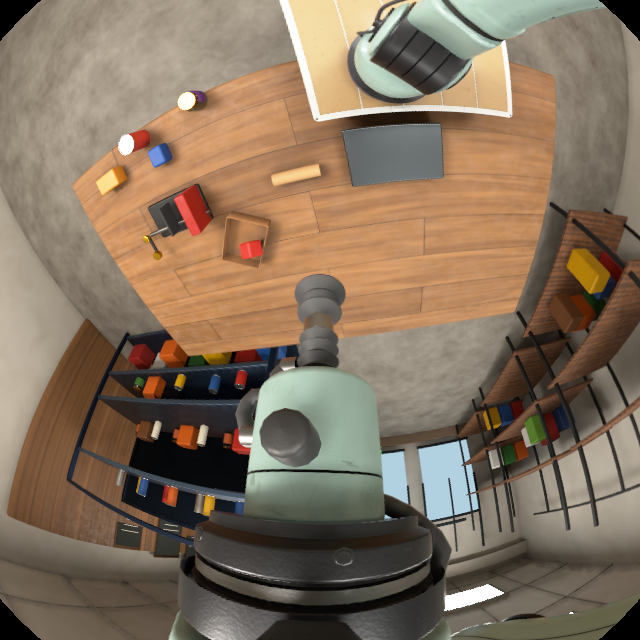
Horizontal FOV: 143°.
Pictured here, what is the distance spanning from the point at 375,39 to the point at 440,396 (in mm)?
3880

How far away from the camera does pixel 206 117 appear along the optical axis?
48.6 centimetres

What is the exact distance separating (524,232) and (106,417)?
13.492 feet

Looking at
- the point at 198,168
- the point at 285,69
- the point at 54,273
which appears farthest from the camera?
the point at 54,273

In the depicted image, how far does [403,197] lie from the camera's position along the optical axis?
26.13 inches

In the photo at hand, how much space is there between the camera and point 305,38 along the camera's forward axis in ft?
0.90

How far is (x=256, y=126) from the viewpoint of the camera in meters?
0.52

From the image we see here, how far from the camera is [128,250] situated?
776 millimetres

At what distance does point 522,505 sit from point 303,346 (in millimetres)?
5690

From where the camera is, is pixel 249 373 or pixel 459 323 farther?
pixel 459 323

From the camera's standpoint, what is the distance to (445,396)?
10.995ft

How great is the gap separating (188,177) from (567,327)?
8.415 ft

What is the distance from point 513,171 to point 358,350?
214.5 cm

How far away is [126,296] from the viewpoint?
2.03m

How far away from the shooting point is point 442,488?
11.736 feet

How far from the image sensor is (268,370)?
164.1cm

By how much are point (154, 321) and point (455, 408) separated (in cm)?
449.6

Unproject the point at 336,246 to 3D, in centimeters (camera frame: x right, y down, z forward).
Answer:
(5.3, -23.5, 79.5)

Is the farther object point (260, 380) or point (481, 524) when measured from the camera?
point (481, 524)

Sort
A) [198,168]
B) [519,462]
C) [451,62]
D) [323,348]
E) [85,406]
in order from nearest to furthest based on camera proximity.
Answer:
1. [323,348]
2. [451,62]
3. [198,168]
4. [85,406]
5. [519,462]

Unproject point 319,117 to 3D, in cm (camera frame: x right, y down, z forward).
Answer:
(-0.1, -41.2, 40.7)

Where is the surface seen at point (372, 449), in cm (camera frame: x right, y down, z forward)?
(1.4, 3.4, 6.1)

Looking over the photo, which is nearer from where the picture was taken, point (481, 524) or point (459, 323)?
point (459, 323)
